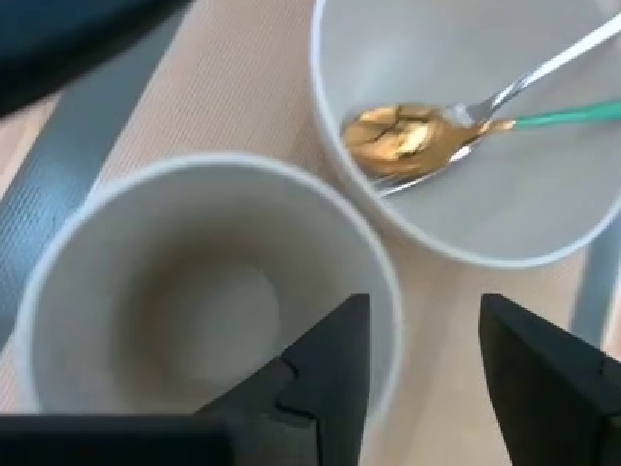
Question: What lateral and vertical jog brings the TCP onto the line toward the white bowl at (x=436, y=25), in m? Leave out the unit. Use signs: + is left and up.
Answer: [-0.016, 0.070]

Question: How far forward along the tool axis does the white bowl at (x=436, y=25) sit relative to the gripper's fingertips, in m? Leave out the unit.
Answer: 0.175

